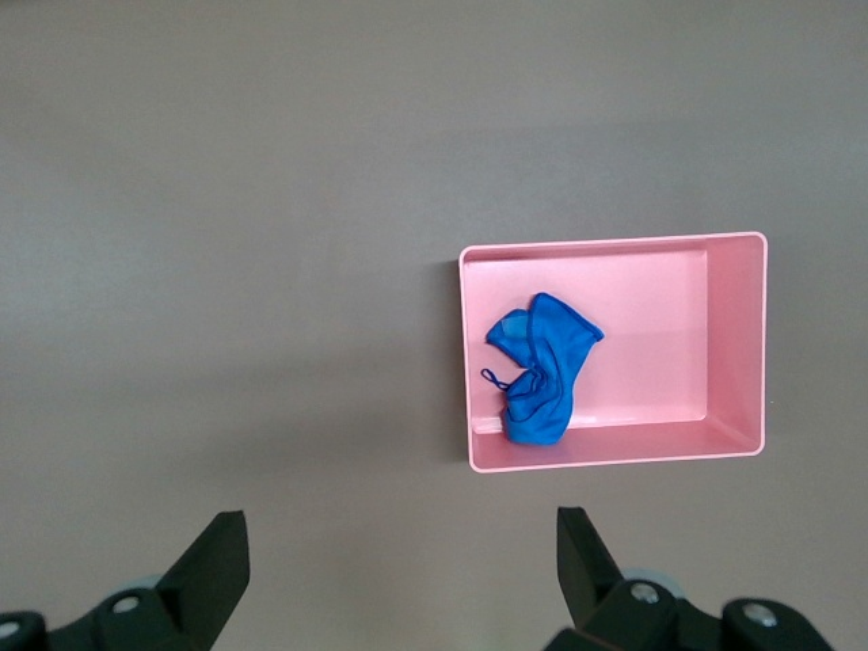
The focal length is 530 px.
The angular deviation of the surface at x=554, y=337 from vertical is 75°.
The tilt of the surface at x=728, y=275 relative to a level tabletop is 84°.
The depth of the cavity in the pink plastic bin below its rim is 8.9 centimetres.
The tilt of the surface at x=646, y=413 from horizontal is 2°.
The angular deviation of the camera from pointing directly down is 6°.
